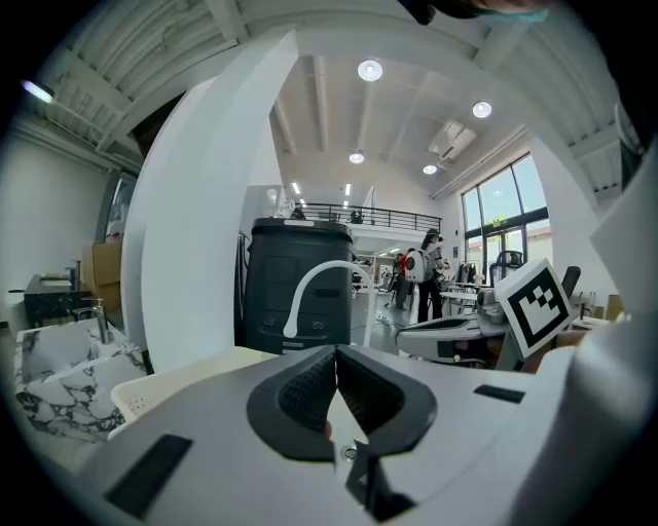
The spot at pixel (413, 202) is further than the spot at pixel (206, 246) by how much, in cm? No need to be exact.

515 cm

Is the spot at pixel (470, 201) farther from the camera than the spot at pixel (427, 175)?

no

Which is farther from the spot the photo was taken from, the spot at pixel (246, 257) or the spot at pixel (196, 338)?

the spot at pixel (246, 257)

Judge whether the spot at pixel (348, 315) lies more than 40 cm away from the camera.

yes

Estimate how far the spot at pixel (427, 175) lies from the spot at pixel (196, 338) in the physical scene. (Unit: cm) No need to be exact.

764 cm

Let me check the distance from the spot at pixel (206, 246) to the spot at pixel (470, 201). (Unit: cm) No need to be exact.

714 cm

